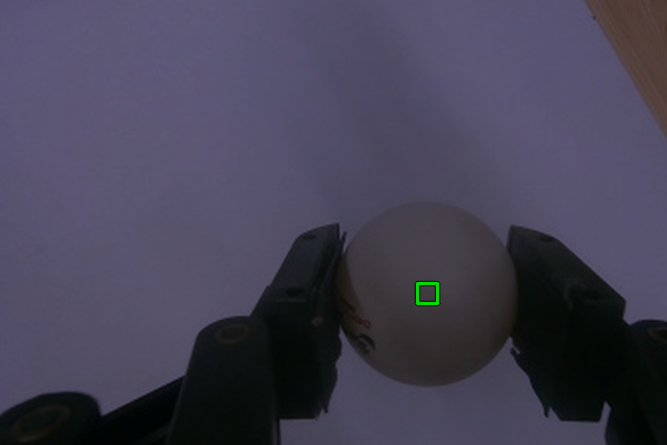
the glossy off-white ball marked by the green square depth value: 8 centimetres.
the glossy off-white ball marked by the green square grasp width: 4 centimetres.
